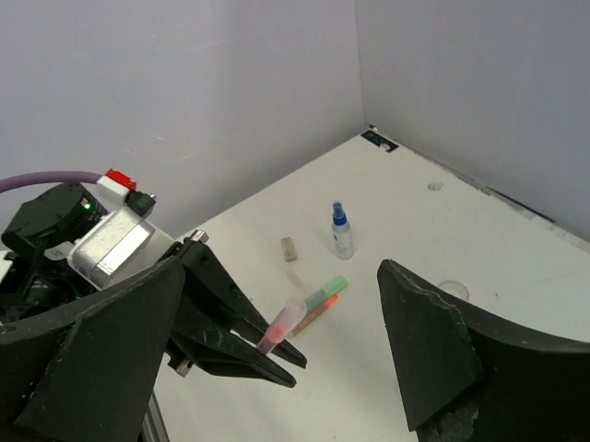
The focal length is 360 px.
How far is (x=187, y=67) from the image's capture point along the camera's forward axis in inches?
26.00

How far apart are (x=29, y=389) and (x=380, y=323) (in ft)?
1.827

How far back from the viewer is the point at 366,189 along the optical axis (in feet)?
2.578

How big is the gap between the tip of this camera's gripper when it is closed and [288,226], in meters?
0.612

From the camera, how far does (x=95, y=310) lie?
0.292ft

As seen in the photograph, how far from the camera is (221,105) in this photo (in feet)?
2.412

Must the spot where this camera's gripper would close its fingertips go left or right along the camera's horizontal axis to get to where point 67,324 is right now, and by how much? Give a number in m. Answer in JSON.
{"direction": "left", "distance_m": 0.044}

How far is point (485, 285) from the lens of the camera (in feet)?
1.902

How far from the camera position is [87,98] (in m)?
0.602

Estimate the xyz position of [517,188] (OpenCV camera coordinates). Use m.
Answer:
(0.422, -0.072, 0.679)

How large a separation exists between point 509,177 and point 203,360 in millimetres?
655

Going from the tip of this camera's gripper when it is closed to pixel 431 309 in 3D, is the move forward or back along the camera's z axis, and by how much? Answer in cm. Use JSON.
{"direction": "back", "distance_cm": 5.5}

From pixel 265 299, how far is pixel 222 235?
0.661 feet

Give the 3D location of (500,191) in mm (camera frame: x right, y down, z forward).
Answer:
(411, -69, 719)

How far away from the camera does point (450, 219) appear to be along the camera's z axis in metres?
0.685

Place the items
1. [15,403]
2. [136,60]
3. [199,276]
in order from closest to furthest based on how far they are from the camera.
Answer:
[15,403]
[199,276]
[136,60]

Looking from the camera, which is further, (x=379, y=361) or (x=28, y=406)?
(x=379, y=361)

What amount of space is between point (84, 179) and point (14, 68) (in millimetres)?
434

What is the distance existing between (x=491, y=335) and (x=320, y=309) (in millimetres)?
548

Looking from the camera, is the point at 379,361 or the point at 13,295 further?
the point at 379,361

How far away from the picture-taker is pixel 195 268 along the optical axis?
9.98 inches

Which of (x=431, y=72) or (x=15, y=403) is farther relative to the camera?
(x=431, y=72)

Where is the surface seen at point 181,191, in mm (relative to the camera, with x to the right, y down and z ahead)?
(-252, -76, 796)

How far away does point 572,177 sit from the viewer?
0.577 meters

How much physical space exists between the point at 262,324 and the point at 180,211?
60.8 centimetres

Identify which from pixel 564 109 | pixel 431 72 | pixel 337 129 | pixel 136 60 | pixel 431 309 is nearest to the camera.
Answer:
pixel 431 309

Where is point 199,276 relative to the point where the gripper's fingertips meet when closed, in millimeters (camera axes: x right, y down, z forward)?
(-61, 19, 106)
